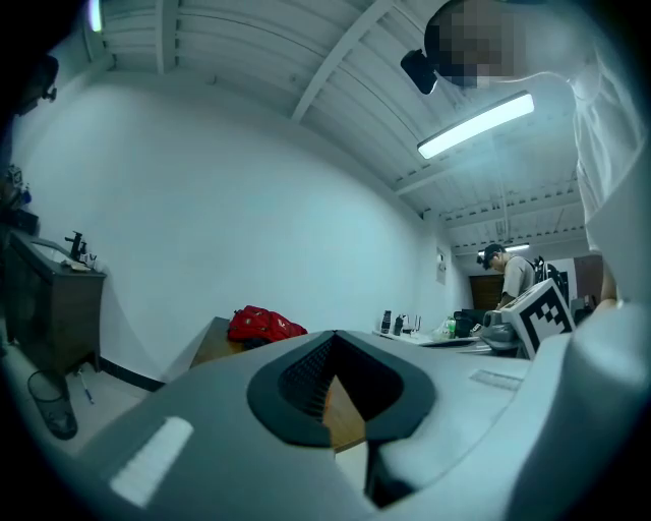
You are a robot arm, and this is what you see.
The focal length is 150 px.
1. quick q: pixel (399, 182) under 1 m from the cam?
no
2. Measure pixel (240, 192) to pixel (186, 295), straight line. Roughly is fine.
Straight line: 0.8 m.
3. What's the 3D distance pixel (399, 182) to pixel (283, 274)? Roughly is fine.
About 2.2 m apart.
